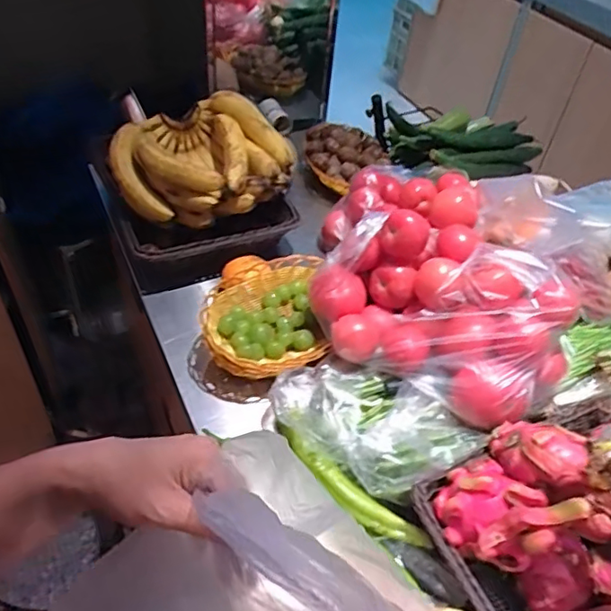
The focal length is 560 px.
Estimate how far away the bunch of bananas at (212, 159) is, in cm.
92.9
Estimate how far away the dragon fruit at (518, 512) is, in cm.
57.7
